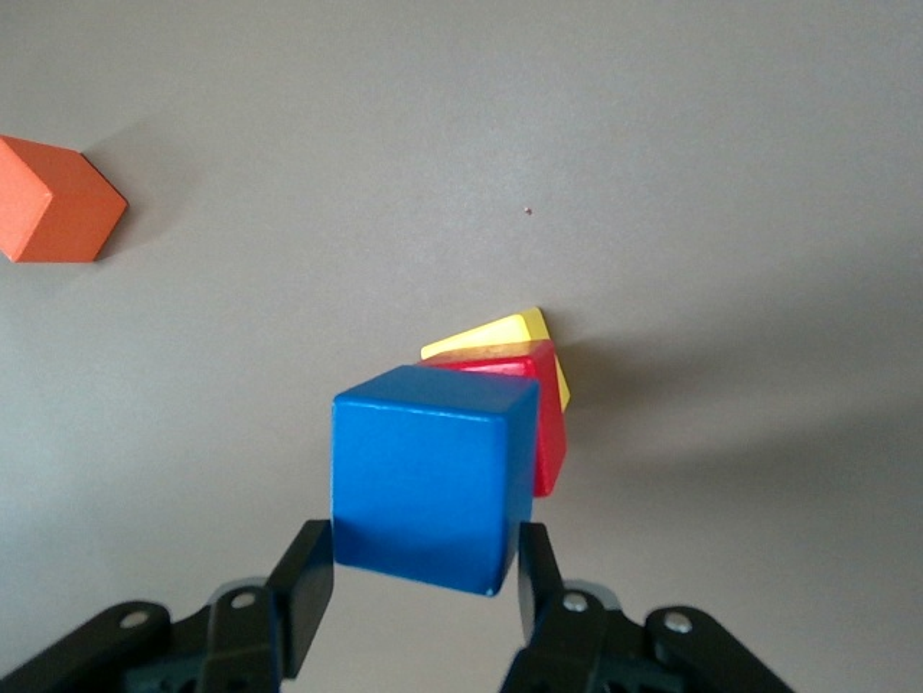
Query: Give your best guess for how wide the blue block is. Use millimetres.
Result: 60 millimeters
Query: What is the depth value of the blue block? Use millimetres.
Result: 151 millimeters
